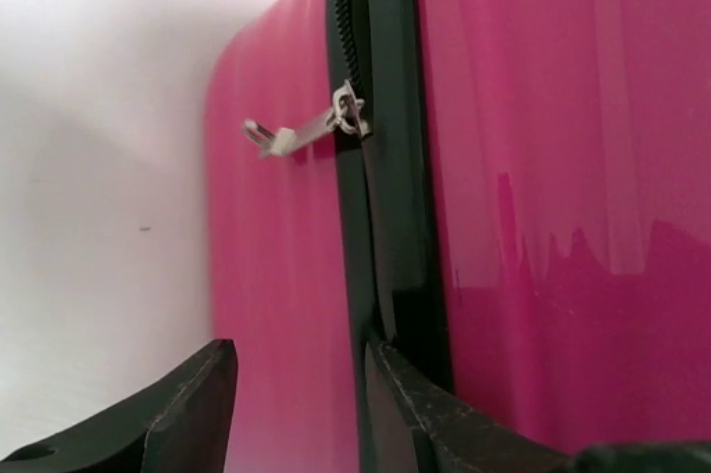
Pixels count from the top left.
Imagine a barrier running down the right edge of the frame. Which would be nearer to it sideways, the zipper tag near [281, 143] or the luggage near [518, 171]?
the luggage
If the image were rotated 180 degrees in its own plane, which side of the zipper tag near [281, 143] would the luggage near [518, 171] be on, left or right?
left
